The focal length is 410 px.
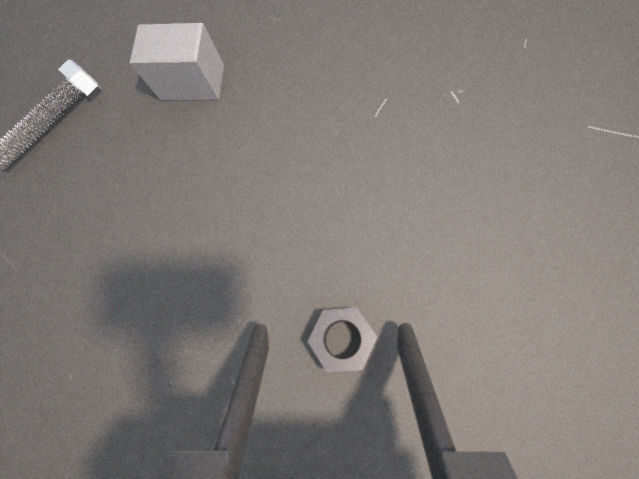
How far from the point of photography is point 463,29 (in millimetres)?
219

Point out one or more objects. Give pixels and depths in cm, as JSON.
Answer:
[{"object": "nut", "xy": [319, 339], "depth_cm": 17.2}, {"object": "block", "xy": [178, 61], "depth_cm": 19.5}, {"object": "bolt", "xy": [47, 112], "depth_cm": 22.0}]

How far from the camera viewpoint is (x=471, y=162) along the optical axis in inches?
7.84

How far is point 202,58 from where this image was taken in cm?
20.0

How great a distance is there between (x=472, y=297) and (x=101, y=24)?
266mm

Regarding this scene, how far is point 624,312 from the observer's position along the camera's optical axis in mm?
174

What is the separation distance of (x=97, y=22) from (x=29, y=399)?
0.218 metres

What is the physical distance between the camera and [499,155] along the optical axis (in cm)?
19.9

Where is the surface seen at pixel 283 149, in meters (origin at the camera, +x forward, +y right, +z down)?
(0.213, -0.019, -0.047)

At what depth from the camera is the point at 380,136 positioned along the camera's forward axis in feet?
0.683

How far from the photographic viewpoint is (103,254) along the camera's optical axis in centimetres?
20.9

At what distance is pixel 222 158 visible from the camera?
215mm

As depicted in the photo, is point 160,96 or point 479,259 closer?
point 479,259

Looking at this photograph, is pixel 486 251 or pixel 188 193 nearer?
pixel 486 251

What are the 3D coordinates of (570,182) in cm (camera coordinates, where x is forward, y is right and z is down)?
(19.1, 11.9, -2.7)

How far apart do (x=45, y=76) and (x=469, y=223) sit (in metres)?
0.257

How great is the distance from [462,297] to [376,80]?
0.122 m

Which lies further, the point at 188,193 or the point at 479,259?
the point at 188,193
